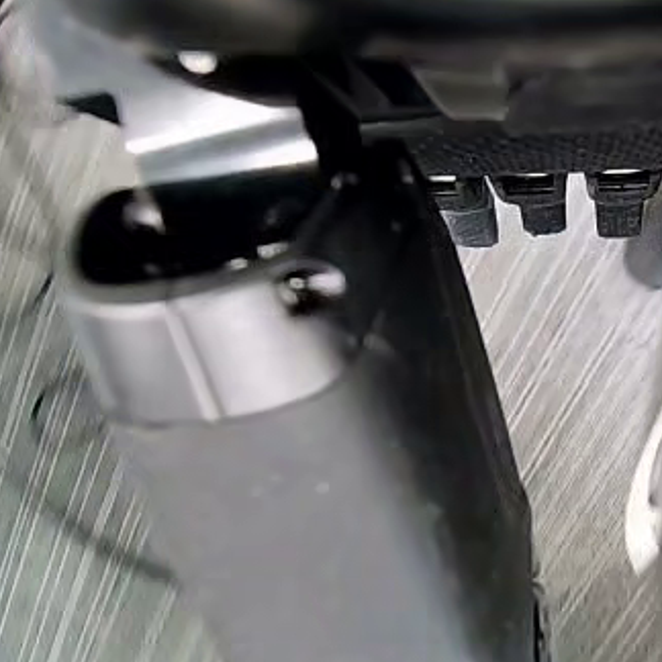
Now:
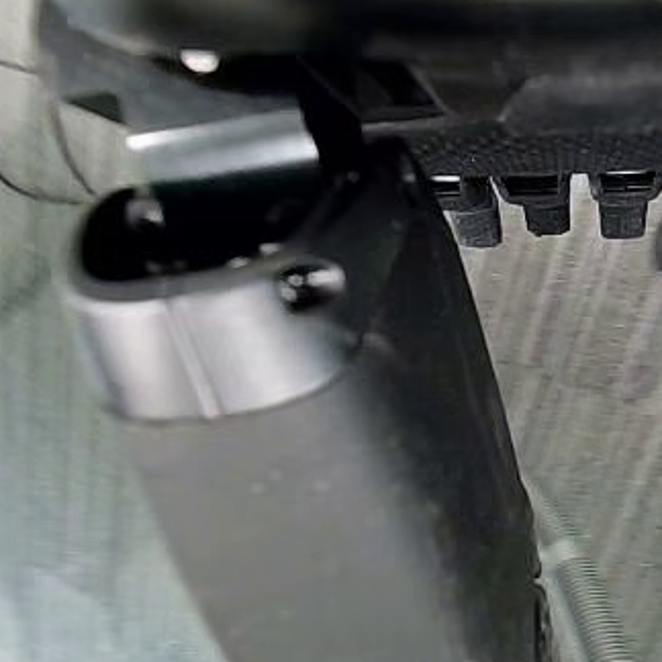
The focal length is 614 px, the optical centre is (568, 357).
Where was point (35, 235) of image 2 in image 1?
out of view
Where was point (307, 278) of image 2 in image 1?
on the gripper
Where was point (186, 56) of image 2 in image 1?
on the gripper
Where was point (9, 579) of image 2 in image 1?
out of view
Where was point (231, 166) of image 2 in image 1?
moved
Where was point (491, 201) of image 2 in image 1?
on the gripper
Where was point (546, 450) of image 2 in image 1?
hidden
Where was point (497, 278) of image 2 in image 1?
hidden
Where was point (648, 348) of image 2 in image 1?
hidden
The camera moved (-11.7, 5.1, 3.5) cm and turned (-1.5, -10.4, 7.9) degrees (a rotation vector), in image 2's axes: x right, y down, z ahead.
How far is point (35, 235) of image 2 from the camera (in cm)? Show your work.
Match in image 1: out of view, so can't triangulate
Depth by eye ≈ 77.5 cm
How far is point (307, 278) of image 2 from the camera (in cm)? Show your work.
Match in image 1: it moves with the camera, so can't triangulate
Depth by eye ≈ 4.4 cm
